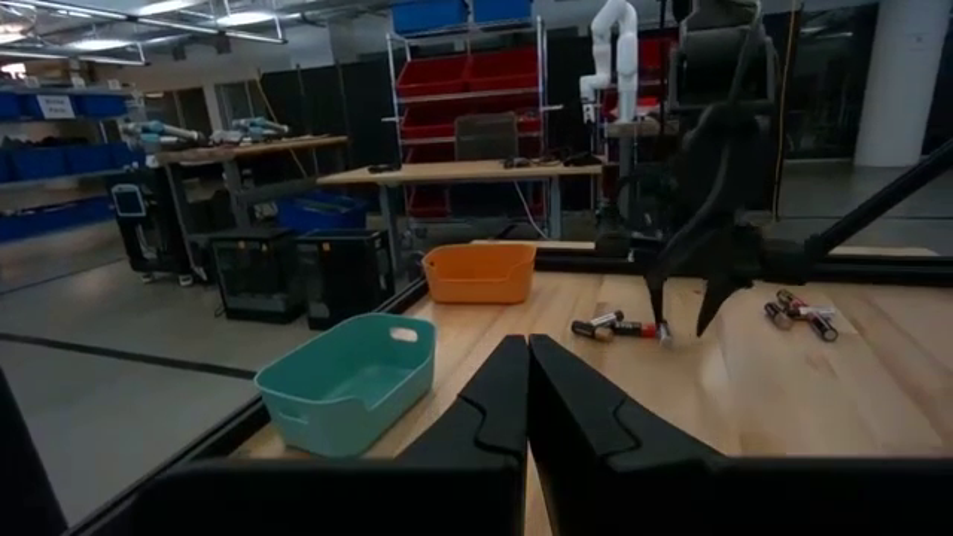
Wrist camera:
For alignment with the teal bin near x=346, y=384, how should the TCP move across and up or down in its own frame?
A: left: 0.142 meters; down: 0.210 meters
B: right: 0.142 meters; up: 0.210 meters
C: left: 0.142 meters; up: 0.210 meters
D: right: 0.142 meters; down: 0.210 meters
A: left: 0.142 meters; down: 0.210 meters
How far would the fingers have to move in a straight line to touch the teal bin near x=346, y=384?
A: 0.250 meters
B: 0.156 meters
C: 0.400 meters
C: 0.400 meters
